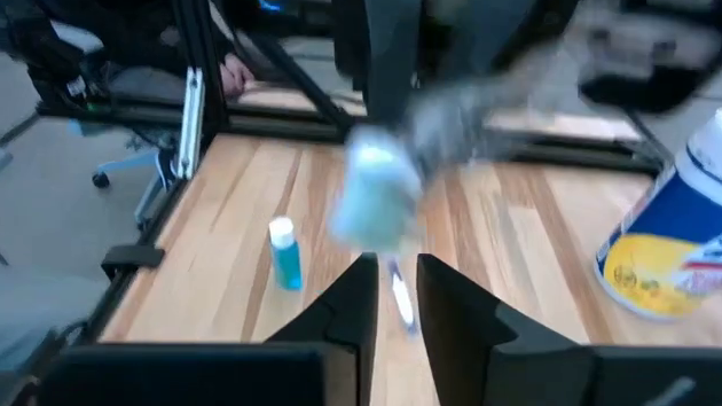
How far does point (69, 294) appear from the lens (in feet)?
2.008

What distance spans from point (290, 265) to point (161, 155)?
134.2cm

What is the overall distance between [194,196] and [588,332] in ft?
1.659

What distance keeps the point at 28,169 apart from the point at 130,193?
0.536 meters

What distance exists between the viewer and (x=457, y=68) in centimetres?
9.7

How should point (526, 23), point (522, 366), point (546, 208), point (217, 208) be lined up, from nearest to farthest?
point (522, 366)
point (526, 23)
point (217, 208)
point (546, 208)

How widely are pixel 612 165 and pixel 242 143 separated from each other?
612 millimetres

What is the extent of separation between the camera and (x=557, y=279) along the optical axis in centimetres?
44.9

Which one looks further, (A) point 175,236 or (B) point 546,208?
(B) point 546,208

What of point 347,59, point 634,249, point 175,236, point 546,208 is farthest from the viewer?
point 546,208

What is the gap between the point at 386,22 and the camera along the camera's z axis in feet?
0.333

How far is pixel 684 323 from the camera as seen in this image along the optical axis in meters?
0.417

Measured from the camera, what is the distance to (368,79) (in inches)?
3.81

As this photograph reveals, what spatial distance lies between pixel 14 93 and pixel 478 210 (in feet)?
9.338

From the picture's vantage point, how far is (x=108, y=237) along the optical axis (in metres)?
1.497

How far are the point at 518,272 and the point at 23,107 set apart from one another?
274.9cm

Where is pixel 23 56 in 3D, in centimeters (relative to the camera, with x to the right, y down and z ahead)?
(-47.0, -20.3, 51.9)

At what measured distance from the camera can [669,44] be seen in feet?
0.392

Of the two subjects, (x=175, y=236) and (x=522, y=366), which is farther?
(x=175, y=236)

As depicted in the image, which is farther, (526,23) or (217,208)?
(217,208)

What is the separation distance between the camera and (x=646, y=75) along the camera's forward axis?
0.139 meters

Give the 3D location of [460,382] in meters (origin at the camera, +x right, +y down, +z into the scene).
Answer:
(0.019, 0.034, 0.071)

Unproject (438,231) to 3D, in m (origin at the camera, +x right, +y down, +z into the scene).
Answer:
(0.102, 0.037, 0.492)
